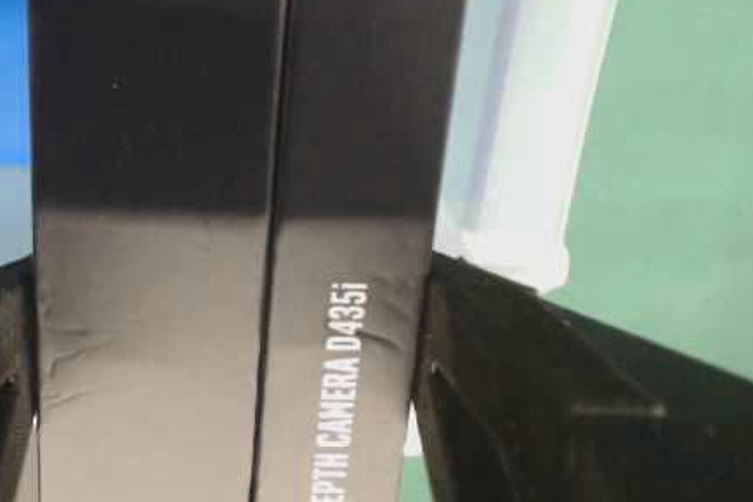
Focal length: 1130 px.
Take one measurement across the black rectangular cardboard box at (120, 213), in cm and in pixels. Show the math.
Actual span ≈ 2.9 cm
Edge pixels: (35, 213), (268, 213)
Apparent span = 268 - 35 = 233 px
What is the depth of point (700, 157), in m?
0.446
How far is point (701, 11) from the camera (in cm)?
42.4
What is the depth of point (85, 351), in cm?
14.8
